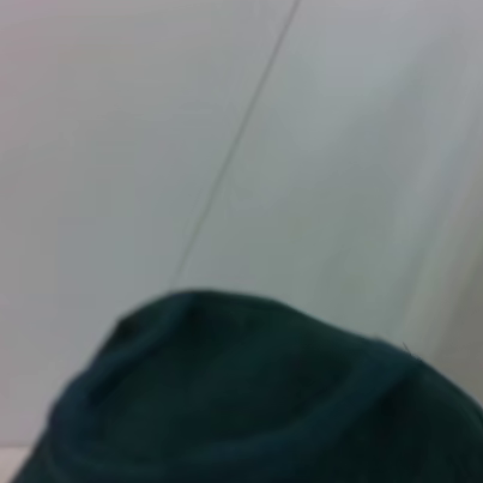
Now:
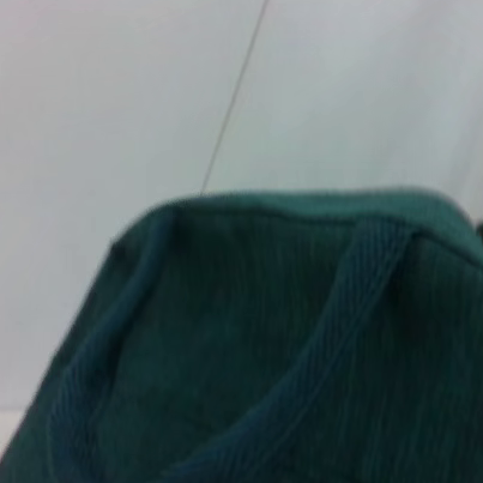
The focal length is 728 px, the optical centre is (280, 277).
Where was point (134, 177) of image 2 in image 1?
[121, 240]
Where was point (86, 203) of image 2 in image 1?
[74, 263]
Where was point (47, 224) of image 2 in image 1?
[35, 283]
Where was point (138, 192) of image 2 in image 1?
[123, 254]
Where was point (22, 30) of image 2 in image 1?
[30, 107]
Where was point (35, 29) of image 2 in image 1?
[42, 106]
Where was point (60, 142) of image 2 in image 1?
[55, 208]
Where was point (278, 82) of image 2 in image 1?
[261, 153]
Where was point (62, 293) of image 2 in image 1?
[43, 347]
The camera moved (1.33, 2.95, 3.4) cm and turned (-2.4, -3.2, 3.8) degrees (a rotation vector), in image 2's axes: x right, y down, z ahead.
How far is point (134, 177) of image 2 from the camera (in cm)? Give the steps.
In image 1: (121, 240)
Lens distortion: small
Without the rotation = (121, 240) rotated by (2.4, 3.2, -3.8) degrees = (160, 219)
Disparity in y = 219 - 177 = 42 px
Pixels from centre = 219 - 277 = -58 px
Depth = (focal length * move down - pixels from centre * move ahead) / disparity = (728 * 2.95 - (-58) * 3.4) / 42 = (2147.6 - (-197.2)) / 42 = 2344.8 / 42 = 55.8 cm
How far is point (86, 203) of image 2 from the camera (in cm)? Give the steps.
In image 1: (74, 263)
Lens distortion: small
Without the rotation = (74, 263) rotated by (2.4, 3.2, -3.8) degrees = (116, 245)
Disparity in y = 245 - 203 = 42 px
Pixels from centre = 245 - 277 = -32 px
Depth = (focal length * move down - pixels from centre * move ahead) / disparity = (728 * 2.95 - (-32) * 3.4) / 42 = (2147.6 - (-108.8)) / 42 = 2256.4 / 42 = 53.7 cm
